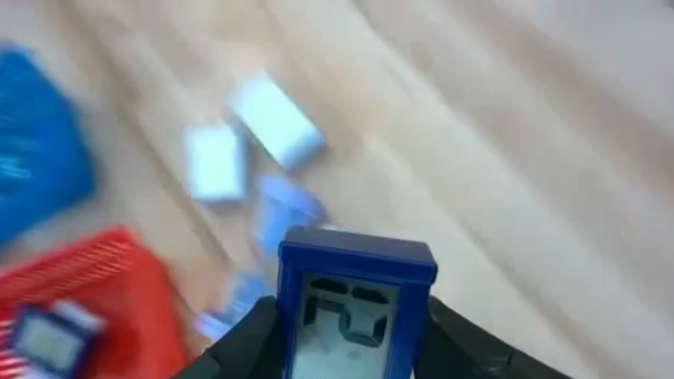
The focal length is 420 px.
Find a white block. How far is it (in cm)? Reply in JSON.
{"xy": [289, 136], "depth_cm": 27.7}
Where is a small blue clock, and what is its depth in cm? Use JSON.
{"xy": [355, 279], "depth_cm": 8.7}
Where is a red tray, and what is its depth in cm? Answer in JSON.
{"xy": [103, 273], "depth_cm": 29.4}
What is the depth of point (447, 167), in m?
0.26
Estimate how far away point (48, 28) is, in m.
0.37
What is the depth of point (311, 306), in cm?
9.0
